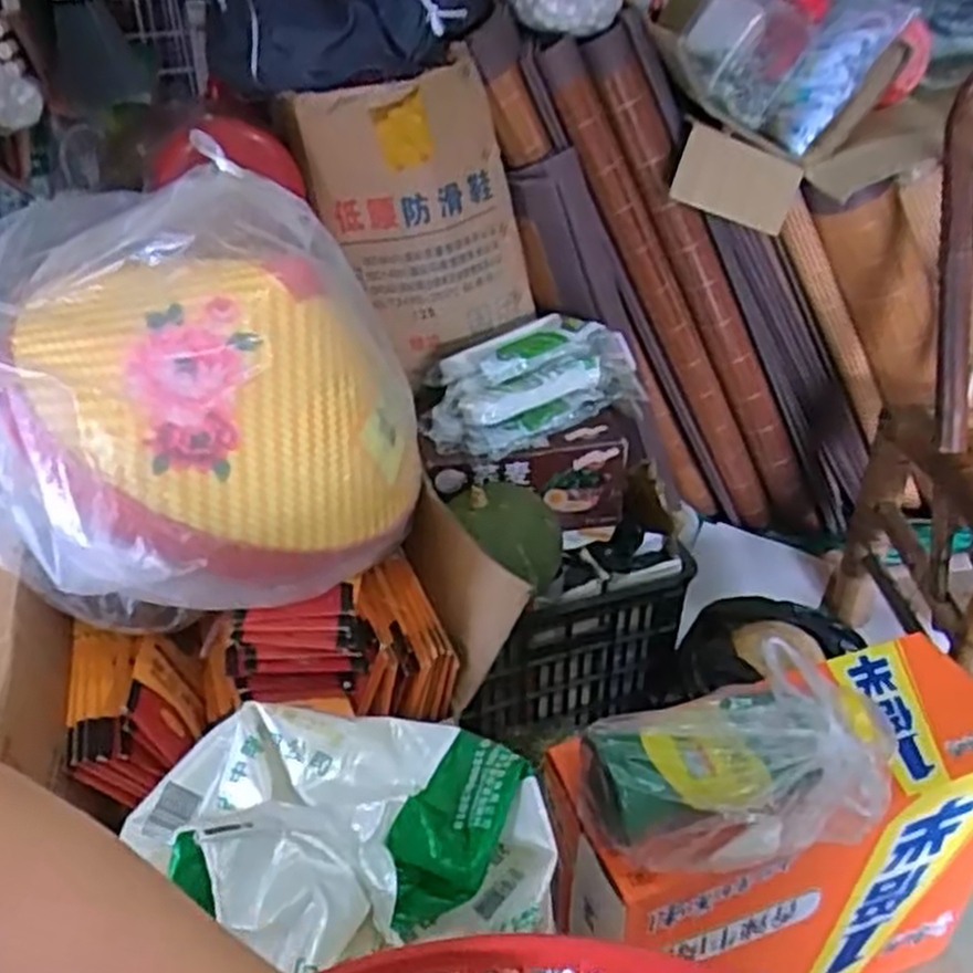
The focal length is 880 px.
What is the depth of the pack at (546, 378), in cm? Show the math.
Edges: (421, 425), (634, 359)
Actual size: about 28.0 cm
Size in the image = sqrt((634 - 421)^2 + (425 - 359)^2) = 223 px
Distance = focal length * actual size / size in the image = 880 * 28.0 / 223 = 110.5 cm
